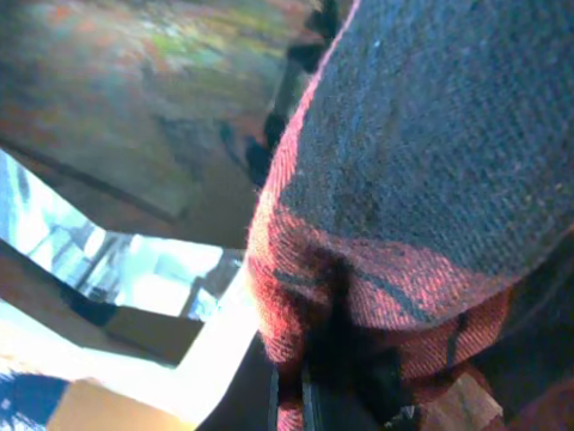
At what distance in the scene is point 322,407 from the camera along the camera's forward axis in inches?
2.29

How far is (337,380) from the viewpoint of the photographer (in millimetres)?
67

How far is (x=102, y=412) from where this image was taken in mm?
833

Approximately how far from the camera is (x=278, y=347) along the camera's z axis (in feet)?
0.25
